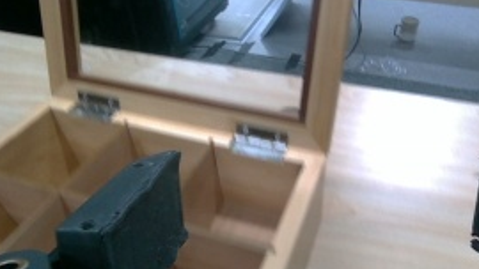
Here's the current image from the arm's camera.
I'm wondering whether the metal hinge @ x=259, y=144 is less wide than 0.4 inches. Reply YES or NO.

NO

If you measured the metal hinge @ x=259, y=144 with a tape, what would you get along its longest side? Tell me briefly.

The longest visible dimension of the metal hinge @ x=259, y=144 is 1.5 inches.

